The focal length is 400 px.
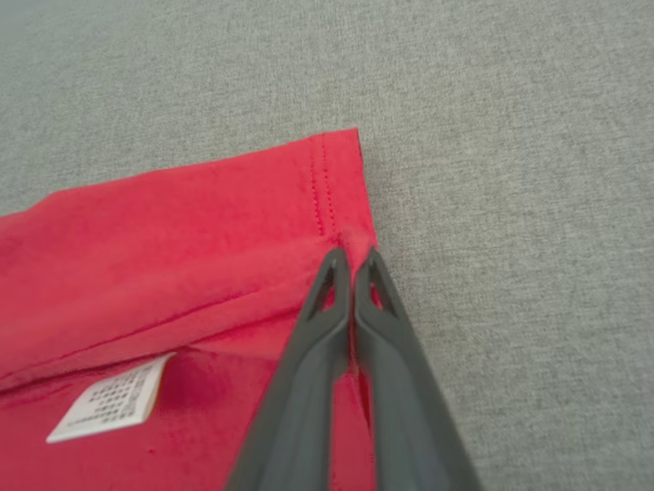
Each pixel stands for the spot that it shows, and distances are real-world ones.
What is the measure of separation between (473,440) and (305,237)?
79mm

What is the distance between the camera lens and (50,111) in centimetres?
21.1

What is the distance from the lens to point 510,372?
120 mm

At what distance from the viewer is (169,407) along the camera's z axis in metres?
0.133

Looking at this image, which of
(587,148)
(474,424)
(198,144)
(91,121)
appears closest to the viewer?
(474,424)

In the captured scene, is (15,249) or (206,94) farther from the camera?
(206,94)

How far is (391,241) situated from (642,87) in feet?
0.372

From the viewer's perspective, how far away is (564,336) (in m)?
0.120

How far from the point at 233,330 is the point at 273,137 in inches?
3.33

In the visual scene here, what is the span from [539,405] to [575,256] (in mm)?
48

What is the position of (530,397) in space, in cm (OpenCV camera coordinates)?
(6.0, 4.5, 11.7)

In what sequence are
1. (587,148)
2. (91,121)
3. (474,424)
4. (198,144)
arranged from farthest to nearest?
(91,121) → (198,144) → (587,148) → (474,424)

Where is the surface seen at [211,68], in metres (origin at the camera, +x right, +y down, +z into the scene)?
(-0.057, -0.087, 0.194)

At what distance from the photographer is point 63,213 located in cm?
15.3

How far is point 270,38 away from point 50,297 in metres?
0.149

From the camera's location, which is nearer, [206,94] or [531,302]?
[531,302]

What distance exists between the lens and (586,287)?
12.3 cm

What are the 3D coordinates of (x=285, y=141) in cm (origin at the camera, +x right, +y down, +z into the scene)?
(-1.7, -4.4, 16.8)

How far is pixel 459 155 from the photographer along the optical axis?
0.486 feet

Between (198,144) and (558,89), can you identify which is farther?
(198,144)

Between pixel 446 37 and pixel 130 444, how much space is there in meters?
0.199

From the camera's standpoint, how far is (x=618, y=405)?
0.112 metres

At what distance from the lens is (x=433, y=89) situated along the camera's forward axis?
6.38 inches
